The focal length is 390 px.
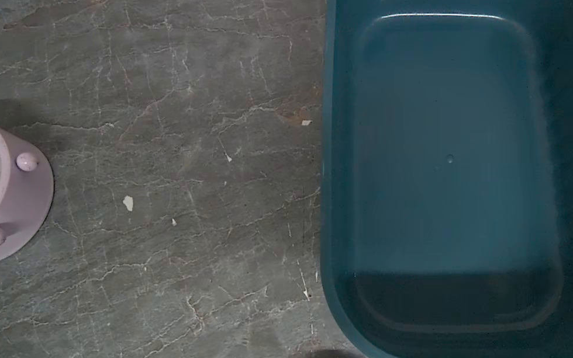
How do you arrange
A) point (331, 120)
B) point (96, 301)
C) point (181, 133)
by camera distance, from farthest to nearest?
point (181, 133) → point (96, 301) → point (331, 120)

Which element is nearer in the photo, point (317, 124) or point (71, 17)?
point (317, 124)

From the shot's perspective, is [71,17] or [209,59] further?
[71,17]

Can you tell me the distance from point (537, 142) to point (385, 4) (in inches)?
5.65

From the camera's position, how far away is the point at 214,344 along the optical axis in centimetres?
25.4

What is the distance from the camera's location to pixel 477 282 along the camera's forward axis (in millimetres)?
229

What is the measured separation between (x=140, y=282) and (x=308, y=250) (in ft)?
0.358

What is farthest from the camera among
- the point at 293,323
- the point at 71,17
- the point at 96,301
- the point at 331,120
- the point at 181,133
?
the point at 71,17

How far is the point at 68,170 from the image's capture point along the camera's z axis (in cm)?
30.8

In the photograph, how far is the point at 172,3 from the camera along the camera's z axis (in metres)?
0.336

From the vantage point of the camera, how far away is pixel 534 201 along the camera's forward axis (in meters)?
0.236

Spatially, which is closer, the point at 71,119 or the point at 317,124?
the point at 317,124

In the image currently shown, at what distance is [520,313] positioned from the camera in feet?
0.713

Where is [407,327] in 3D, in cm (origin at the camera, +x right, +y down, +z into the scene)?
(7.5, 8.6, 22.8)

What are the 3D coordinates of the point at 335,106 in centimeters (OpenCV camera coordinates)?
(3.0, -3.8, 22.4)

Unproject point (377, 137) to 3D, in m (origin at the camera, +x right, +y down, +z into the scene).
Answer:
(0.065, -0.027, 0.269)

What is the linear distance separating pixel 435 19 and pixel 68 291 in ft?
1.010

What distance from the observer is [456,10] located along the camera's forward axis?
0.921ft

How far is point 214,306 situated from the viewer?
262 mm

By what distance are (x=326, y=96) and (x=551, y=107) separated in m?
0.161

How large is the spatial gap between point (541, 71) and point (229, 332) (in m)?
0.270

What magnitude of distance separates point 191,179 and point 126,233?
5.3 cm

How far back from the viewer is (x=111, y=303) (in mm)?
275
